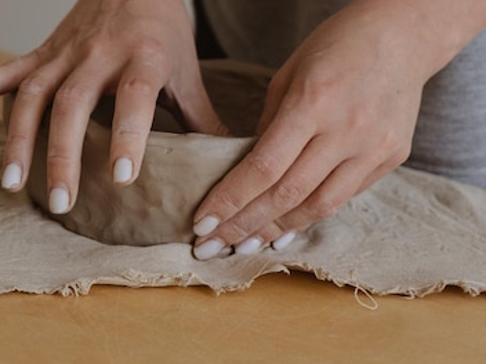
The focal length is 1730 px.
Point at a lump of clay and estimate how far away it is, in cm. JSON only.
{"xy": [162, 163], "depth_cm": 110.6}
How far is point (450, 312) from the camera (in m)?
1.086
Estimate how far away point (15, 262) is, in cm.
110.1
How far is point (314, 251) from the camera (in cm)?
113.2
